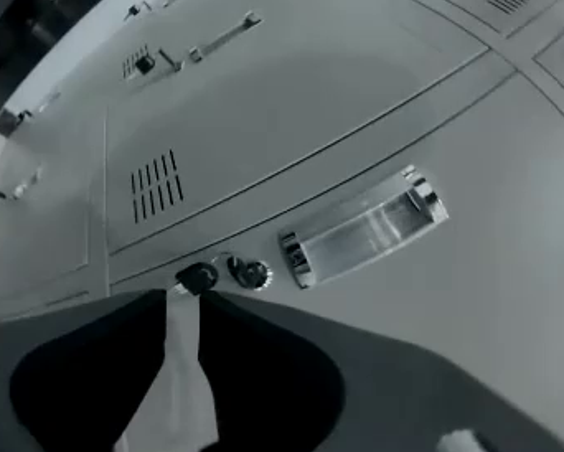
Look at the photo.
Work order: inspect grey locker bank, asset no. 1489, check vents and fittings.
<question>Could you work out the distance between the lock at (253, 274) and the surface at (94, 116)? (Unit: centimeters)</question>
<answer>35.9 centimeters</answer>
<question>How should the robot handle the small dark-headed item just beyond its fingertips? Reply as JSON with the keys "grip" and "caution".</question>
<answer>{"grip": "Pinch the dark head gently between both fingertips", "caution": "Keep aligned with it and avoid bending it or pulling sideways"}</answer>
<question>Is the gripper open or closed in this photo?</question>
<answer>The gripper is open, with a visible gap between its two fingers.</answer>
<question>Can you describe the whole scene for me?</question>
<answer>A gripper with two black fingers is facing pale grey cabinet or locker fronts, seen at a tilt through a wide-angle lens. The panels have groups of narrow vent slots, and a shiny recessed fitting sits on the nearest one. Dark-headed keys are close to the fingertips.</answer>
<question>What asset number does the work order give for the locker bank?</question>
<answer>The work order gives asset number 1489.</answer>
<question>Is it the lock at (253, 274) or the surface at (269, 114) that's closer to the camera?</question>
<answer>The lock at (253, 274)</answer>
